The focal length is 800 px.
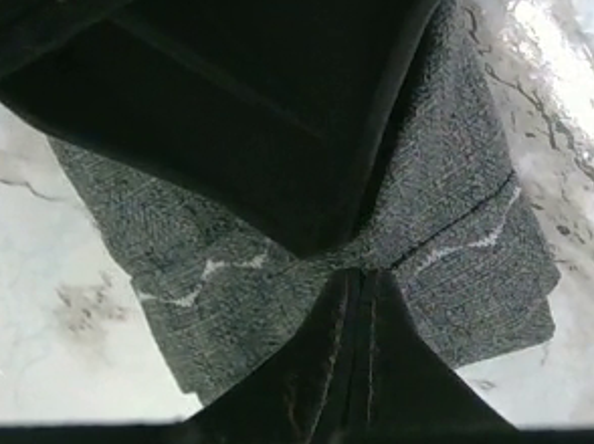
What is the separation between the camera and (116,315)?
19.5 cm

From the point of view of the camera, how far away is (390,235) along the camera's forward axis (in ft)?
0.498

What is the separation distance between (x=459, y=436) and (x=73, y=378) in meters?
0.180

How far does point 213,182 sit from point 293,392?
0.052 metres

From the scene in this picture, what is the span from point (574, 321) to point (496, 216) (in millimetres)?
44

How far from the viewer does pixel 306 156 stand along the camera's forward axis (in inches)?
5.17

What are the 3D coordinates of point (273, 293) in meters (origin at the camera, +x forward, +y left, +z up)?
(0.156, 0.004, -0.014)

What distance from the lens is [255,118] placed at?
124mm

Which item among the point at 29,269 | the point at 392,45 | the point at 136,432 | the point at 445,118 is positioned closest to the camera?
the point at 136,432

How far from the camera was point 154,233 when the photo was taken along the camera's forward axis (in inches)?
6.25

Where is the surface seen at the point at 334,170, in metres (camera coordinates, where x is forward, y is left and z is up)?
(0.134, -0.007, 0.009)

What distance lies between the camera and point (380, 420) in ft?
0.267

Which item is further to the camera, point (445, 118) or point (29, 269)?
point (29, 269)

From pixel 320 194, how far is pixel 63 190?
0.242ft

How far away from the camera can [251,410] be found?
0.282 ft

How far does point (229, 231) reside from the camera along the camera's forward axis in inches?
6.11

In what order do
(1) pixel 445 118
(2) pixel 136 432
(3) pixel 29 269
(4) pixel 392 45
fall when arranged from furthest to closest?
1. (3) pixel 29 269
2. (1) pixel 445 118
3. (4) pixel 392 45
4. (2) pixel 136 432

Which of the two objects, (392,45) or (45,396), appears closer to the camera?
(392,45)

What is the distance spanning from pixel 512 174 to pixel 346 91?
53mm

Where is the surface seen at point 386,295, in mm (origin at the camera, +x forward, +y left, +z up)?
(130, -15, -12)

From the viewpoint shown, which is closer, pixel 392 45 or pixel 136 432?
pixel 136 432

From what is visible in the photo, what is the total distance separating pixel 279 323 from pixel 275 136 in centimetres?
4.5

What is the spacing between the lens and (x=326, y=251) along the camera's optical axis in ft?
0.492
